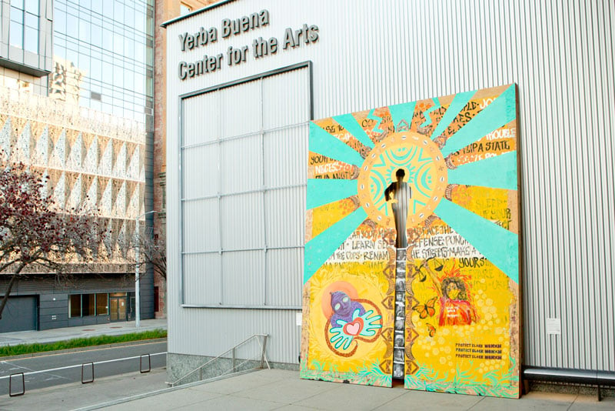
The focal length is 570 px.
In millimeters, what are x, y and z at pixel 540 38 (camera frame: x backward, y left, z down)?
(-13305, -5465, -3898)

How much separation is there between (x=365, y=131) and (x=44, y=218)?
18256 mm

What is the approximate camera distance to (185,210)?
2019 centimetres

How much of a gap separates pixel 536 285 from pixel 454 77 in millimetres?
5532

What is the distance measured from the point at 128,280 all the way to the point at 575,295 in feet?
150

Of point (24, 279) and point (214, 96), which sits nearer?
point (214, 96)

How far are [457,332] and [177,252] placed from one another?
10906 millimetres

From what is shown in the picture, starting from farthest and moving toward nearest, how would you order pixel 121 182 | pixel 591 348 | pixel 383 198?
pixel 121 182 > pixel 383 198 > pixel 591 348

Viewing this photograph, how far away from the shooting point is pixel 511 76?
44.7ft

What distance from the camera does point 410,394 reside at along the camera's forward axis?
1266 centimetres

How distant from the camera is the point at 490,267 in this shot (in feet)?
42.2

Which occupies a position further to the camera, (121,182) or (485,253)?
(121,182)

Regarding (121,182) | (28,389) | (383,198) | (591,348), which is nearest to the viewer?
(591,348)

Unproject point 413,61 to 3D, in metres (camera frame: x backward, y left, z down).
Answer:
(-15.34, -2.86, -3.87)

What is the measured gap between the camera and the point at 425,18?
600 inches

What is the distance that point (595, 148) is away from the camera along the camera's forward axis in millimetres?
12469

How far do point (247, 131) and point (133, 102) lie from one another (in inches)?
1583

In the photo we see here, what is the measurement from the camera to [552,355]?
40.9ft

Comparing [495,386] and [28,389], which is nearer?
[495,386]

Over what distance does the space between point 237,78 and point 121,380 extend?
496 inches

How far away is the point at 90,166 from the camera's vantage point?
48906 millimetres

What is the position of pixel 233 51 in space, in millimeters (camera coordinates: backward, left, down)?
(-19422, 2537, -5270)

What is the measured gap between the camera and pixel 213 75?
20.0 m
